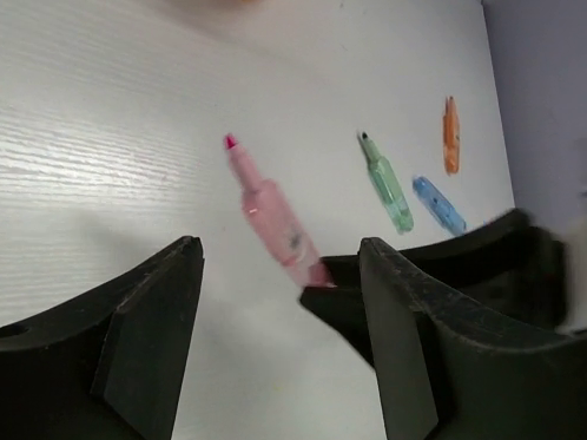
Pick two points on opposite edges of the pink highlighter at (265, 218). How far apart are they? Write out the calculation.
Real span ≈ 2.3 cm
Endpoints: (252, 227), (288, 204)
Apparent span = √((288 − 252)² + (227 − 204)²) = 43 px
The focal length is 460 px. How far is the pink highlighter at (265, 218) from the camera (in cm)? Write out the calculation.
Distance from the camera = focal length × real span ÷ apparent span = 460 × 2.3 ÷ 43 = 24.6 cm
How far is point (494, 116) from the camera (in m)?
0.788
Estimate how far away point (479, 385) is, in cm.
5.4
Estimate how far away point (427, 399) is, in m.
0.075
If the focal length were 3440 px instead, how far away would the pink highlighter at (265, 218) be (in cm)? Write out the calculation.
Distance from the camera = focal length × real span ÷ apparent span = 3440 × 2.3 ÷ 43 = 184.0 cm
